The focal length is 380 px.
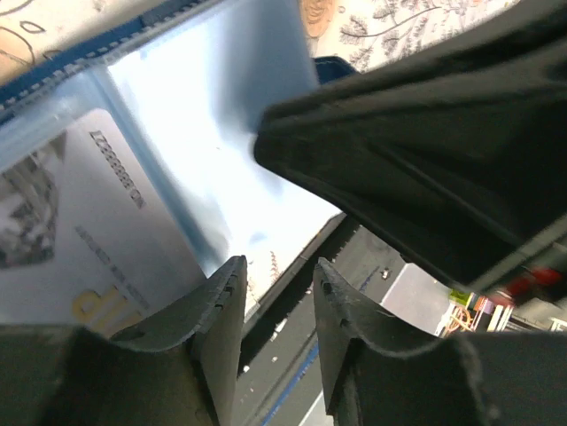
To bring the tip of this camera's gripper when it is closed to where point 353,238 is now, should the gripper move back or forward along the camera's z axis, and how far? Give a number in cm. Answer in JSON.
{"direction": "forward", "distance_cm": 10.8}

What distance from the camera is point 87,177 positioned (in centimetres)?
8.8

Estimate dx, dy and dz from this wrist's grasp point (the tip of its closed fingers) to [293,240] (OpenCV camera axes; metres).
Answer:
(0.008, -0.006, 0.051)

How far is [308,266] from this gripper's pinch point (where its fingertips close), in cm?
8.3

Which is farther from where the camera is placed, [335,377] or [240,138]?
[240,138]

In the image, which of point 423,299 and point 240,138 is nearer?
point 240,138

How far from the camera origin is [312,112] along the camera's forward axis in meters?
0.110

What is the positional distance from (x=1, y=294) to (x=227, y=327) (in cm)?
5.1

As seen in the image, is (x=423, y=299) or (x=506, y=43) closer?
(x=506, y=43)

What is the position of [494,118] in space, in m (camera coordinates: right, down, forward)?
(0.047, -0.021, 0.085)

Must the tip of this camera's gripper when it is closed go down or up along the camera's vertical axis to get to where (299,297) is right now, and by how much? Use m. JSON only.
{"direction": "down", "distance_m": 0.031}

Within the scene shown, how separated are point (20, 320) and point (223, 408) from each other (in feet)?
0.171

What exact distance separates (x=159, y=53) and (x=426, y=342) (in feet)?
0.300

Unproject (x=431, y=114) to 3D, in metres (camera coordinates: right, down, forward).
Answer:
(0.035, -0.023, 0.089)

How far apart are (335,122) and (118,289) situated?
7.5cm

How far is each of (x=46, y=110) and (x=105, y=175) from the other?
19 mm

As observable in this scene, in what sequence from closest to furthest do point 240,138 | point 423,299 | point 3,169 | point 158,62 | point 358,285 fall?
point 3,169 < point 158,62 < point 240,138 < point 358,285 < point 423,299

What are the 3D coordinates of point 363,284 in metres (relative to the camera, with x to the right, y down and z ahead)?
(0.063, 0.056, 0.300)

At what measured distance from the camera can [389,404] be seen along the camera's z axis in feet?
0.174

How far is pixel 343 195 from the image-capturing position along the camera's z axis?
0.372 ft

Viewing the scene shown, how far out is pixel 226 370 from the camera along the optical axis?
9.6cm

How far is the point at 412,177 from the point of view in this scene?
0.102 metres

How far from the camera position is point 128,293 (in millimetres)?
109

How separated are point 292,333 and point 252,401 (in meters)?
0.046

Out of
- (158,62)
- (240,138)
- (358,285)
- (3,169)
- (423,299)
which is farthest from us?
(423,299)

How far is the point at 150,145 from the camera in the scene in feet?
0.342

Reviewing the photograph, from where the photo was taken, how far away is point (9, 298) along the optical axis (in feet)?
0.275
